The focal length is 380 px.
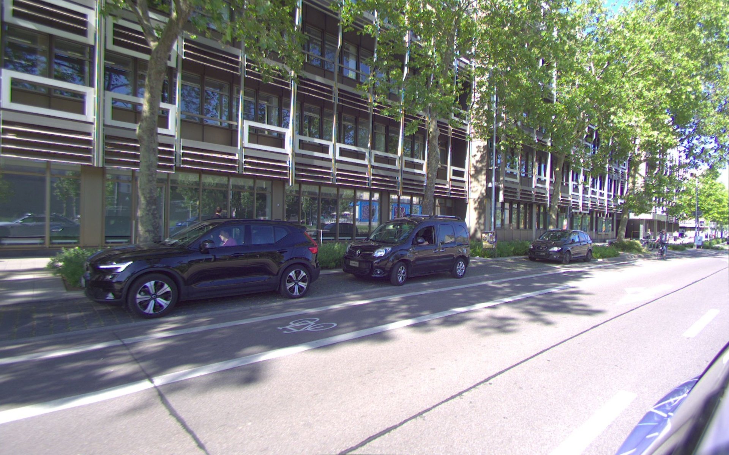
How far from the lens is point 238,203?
30514 millimetres

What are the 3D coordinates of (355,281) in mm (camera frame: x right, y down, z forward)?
(-123, 1498, 10114)

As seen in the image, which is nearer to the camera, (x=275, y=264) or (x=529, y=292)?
(x=275, y=264)

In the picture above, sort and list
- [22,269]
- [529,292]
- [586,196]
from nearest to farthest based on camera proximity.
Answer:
1. [529,292]
2. [22,269]
3. [586,196]

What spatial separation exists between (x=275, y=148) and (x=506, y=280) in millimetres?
11218

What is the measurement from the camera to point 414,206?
102 feet

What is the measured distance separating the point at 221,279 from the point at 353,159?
555 inches

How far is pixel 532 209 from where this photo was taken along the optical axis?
31295 mm

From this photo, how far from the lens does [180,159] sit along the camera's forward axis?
50.7 ft

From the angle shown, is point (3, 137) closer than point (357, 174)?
Yes

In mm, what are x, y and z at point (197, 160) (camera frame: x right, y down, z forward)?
(-6801, -2508, 15786)

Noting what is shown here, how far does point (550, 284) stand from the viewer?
10.5m

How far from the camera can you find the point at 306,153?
19371 mm

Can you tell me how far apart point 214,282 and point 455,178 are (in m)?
23.7

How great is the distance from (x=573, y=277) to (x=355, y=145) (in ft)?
40.2

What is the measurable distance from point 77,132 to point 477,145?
23.0 meters

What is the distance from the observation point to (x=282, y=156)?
56.8 ft

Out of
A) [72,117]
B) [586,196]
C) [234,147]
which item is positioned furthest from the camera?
[586,196]

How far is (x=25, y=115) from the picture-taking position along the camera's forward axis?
37.7 ft

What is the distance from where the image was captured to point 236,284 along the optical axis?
7024 mm

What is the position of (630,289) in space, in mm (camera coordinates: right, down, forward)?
(6851, 1630, 9541)

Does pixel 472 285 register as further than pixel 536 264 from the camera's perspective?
No

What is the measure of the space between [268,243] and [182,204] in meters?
18.1
